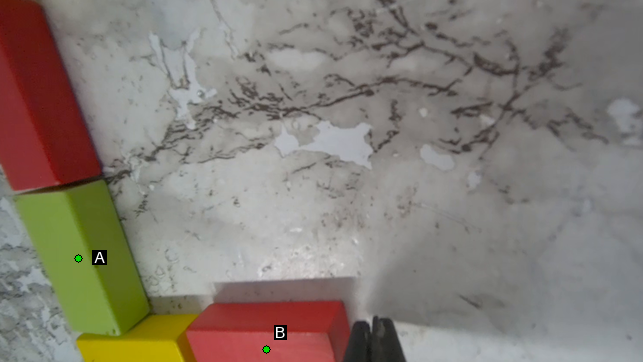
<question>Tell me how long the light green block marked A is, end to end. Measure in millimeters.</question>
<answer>60 mm.</answer>
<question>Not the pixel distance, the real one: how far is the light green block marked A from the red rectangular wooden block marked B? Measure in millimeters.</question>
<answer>83 mm.</answer>
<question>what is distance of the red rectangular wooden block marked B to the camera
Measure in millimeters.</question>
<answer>104 mm.</answer>
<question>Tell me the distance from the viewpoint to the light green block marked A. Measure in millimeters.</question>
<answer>113 mm.</answer>
